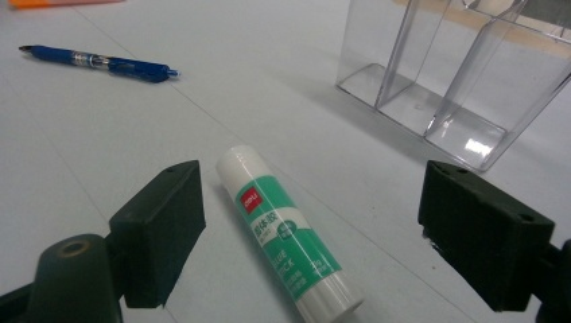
Of the blue pen at 101,62 and the green-and-white glue stick at 290,236, the more distant from the viewpoint is the blue pen.
Of point 568,117 and point 97,34, the more remote from the camera is point 97,34.
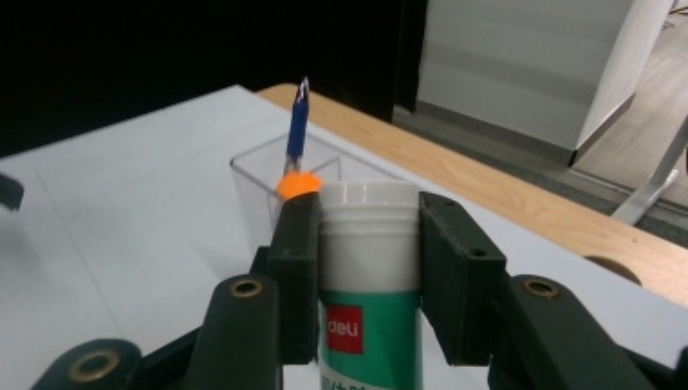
Of the glue stick at 367,286 and the blue pen at 298,123, the more distant from the viewpoint is the blue pen.
Of point 223,9 and point 418,127, the more remote from the camera is point 418,127.
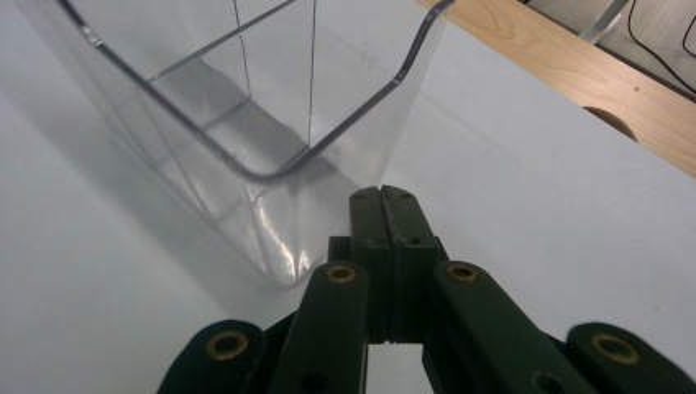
Of point 432,151 and point 89,263, the more distant from the viewpoint is point 432,151.
Of point 319,309 and point 622,69, the more remote from the camera is point 622,69.
